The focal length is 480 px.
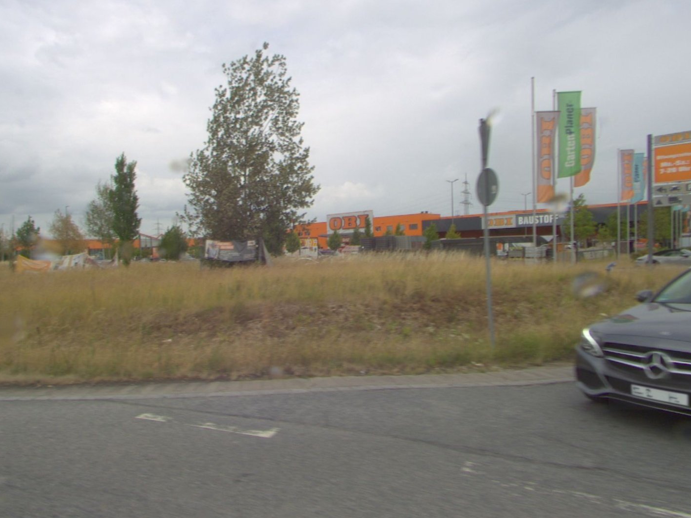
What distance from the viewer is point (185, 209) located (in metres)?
23.2

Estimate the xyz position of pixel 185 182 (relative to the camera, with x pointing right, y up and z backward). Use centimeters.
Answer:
(-780, 358, -2285)

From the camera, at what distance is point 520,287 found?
47.7 ft

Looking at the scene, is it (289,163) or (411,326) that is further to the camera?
(289,163)

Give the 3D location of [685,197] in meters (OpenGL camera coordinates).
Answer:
(17.46, 3.03, -26.89)

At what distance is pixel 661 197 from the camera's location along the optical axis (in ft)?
90.3

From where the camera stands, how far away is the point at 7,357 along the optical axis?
6260 millimetres

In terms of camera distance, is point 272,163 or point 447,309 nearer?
point 447,309

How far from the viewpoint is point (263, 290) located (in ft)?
37.4

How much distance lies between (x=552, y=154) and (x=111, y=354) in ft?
77.6

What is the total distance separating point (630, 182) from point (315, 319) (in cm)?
4430

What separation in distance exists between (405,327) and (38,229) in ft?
144

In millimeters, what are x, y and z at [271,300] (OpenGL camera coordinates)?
(-1623, -883, -10362)

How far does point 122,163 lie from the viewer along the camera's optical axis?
2645cm

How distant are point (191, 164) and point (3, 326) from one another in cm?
1508

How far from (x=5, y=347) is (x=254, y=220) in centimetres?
1419

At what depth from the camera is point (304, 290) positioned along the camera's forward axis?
11.6 metres

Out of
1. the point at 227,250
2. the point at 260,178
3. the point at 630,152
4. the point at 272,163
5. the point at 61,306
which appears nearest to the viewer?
the point at 61,306

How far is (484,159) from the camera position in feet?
26.7

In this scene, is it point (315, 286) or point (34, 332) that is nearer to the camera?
point (34, 332)

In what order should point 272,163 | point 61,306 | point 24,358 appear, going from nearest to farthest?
point 24,358 < point 61,306 < point 272,163

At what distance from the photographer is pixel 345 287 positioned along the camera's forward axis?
11.8m

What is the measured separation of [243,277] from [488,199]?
6878mm
